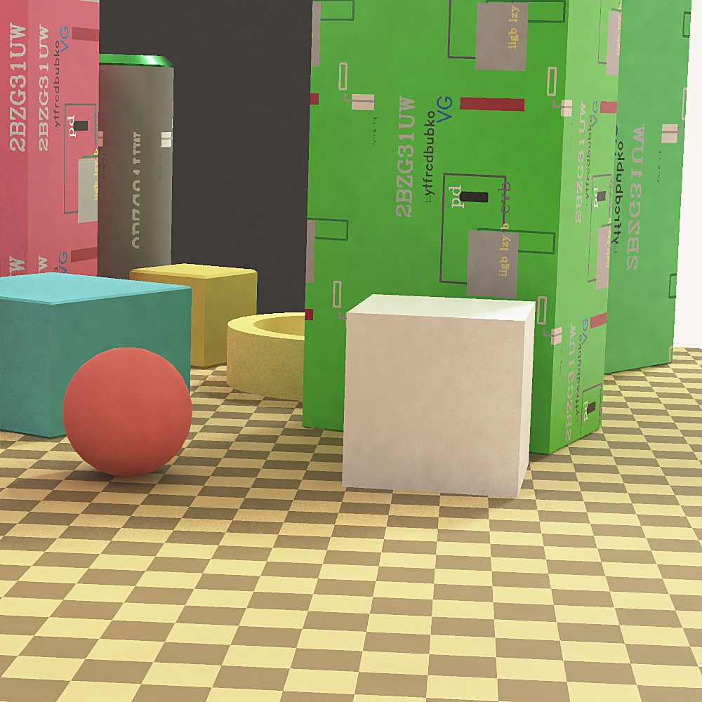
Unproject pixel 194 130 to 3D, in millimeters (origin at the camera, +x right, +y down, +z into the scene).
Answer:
(-107, -149, 1231)

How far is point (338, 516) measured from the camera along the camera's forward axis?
1.692 ft

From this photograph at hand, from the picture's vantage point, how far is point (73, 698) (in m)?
0.356

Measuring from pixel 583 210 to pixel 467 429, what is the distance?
115mm

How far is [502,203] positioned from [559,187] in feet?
0.069

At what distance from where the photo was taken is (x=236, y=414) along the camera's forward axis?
2.211 feet

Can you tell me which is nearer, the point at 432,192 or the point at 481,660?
the point at 481,660

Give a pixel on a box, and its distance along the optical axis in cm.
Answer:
[75,332], 62.1 cm

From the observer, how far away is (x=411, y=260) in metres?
0.624

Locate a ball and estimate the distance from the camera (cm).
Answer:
[127,411], 54.0 cm

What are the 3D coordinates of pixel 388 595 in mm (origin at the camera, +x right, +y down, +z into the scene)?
(9, 59, 435)

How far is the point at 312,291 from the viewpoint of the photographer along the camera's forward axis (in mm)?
642

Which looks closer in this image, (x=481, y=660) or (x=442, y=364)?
(x=481, y=660)

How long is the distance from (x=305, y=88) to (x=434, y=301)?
2.169ft

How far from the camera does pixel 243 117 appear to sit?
122.7 cm

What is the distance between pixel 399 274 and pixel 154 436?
4.89 inches

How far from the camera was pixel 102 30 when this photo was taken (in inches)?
48.23

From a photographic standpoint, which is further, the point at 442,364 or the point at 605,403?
the point at 605,403

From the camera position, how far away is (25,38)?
71.5 cm
